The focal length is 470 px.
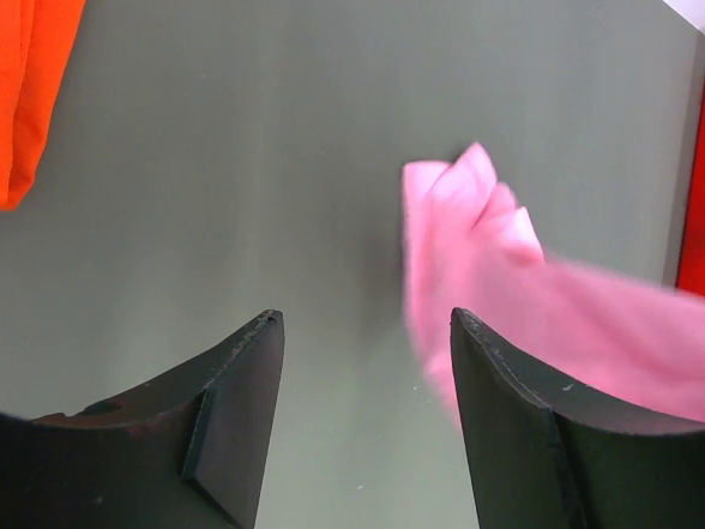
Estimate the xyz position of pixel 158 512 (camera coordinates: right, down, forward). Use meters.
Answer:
(-0.028, 0.035, 0.067)

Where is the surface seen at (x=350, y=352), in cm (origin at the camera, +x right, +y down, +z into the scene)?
(-0.1, 6.9, 37.1)

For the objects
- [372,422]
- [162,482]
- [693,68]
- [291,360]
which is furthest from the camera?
[693,68]

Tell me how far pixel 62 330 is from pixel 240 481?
0.224 meters

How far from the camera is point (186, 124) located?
0.974ft

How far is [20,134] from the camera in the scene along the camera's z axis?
245 mm

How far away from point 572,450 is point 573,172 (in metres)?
0.502

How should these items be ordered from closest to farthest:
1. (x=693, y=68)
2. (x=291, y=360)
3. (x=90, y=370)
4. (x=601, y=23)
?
(x=90, y=370) < (x=291, y=360) < (x=601, y=23) < (x=693, y=68)

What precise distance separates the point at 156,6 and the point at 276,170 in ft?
0.399

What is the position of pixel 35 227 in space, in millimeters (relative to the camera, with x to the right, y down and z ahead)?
(-176, -21, 261)

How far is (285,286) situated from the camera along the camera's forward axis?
1.113 feet

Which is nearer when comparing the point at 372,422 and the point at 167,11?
the point at 167,11

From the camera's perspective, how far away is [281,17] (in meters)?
0.322

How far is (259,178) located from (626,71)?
46.9cm

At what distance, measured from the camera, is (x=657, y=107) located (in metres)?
0.574

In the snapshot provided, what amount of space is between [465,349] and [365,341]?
0.847 ft

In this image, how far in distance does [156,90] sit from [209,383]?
0.254m

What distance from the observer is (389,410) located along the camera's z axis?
39.6 cm

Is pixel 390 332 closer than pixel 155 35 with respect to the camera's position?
No

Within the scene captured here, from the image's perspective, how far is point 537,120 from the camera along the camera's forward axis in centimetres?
46.2

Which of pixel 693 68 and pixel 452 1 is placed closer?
pixel 452 1

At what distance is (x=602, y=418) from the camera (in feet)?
0.212

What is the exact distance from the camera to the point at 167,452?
0.214 feet
